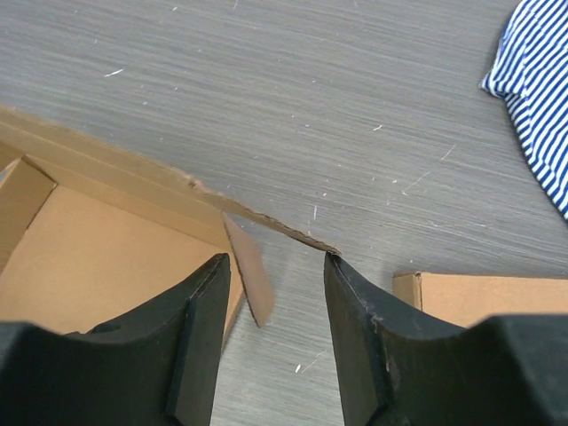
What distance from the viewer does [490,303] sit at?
326 millimetres

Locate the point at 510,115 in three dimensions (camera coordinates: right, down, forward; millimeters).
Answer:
(299, -131, 446)

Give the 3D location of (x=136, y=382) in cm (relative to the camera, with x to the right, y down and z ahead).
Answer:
(-2.4, 2.8, 5.7)

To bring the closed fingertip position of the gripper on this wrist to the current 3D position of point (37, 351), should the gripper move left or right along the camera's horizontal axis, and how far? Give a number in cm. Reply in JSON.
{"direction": "left", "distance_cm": 2.4}

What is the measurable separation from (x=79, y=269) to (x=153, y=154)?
15.4 centimetres

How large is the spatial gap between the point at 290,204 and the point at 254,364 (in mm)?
179

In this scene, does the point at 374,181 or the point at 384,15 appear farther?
the point at 384,15

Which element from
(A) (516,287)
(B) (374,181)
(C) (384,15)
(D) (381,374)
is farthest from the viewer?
(C) (384,15)

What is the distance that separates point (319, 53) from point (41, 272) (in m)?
0.427

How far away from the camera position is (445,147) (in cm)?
43.2

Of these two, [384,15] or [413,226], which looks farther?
[384,15]

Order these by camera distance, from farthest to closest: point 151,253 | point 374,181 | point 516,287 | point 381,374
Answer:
point 374,181
point 151,253
point 516,287
point 381,374

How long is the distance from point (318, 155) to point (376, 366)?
37.2 centimetres

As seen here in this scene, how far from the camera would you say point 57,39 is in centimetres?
45.1

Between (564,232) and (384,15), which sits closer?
(564,232)

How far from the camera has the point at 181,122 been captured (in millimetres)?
428

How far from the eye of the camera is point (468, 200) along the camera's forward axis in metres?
0.417

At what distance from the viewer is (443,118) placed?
0.443 meters

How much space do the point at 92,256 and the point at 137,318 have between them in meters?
0.351

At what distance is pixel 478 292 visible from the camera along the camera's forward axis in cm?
32.8

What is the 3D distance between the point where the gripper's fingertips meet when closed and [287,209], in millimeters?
258

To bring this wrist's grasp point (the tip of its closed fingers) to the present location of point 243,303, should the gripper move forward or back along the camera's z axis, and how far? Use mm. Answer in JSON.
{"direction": "forward", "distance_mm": 230}

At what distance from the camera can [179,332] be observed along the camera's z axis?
0.253 feet

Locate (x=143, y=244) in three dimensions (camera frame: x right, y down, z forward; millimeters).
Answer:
(-153, 31, 390)

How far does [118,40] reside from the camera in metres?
0.454

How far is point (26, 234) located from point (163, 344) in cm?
41.6

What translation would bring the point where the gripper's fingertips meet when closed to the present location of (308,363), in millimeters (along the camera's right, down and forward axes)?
(33, 136, 216)
